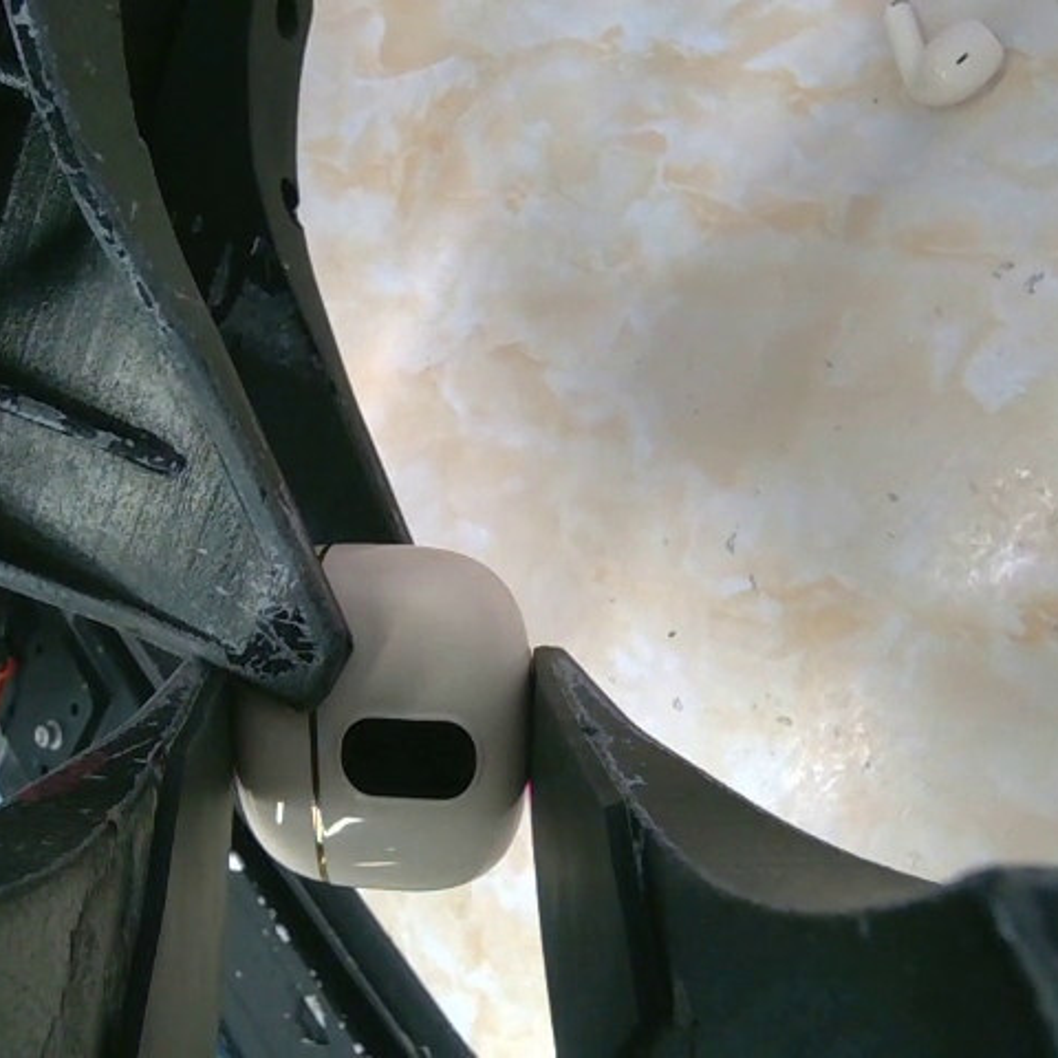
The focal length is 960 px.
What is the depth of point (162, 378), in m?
0.13
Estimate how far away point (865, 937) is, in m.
0.03
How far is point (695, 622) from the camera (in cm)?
25.5
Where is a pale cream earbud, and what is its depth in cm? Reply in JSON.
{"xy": [946, 65], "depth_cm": 21.3}
